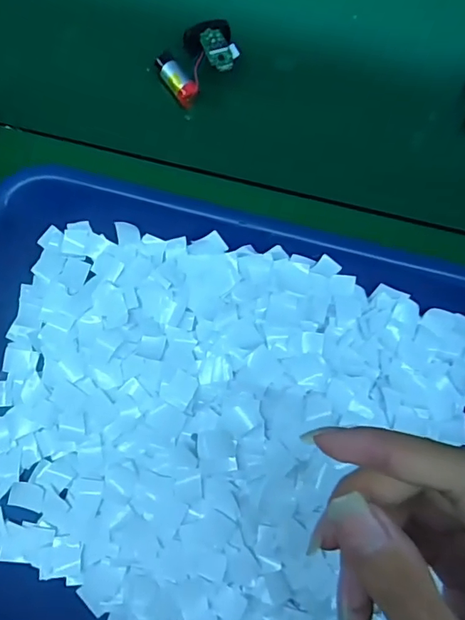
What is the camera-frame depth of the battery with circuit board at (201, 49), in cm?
32.4
